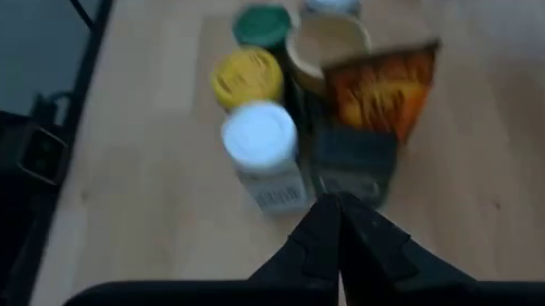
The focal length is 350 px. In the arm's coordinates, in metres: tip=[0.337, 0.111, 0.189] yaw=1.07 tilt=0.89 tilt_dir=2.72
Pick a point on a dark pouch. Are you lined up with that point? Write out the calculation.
Dark pouch: at (381, 87)
Going straight down, the gripper lands at: (340, 294)
Offset right in the picture ≈ 0.034 m
Offset up in the picture ≈ 0.123 m
Picture right, in the arm's axes = (cos(yaw), sin(yaw)) = (cos(1.07), sin(1.07)) = (0.480, 0.877)
Picture up, in the arm's axes = (-sin(yaw), cos(yaw)) = (-0.877, 0.480)
Move = offset right · picture right + offset up · picture up = 0.034 · (0.480, 0.877) + 0.123 · (-0.877, 0.480) = (-0.092, 0.089) m
New position = tip + move = (0.337, 0.111) + (-0.092, 0.089) = (0.245, 0.200) m
Distance to move = √((-0.092)² + 0.089²) = 0.128 m
Lined up (within 0.02 m)? 0.128 ≥ 0.02, so no
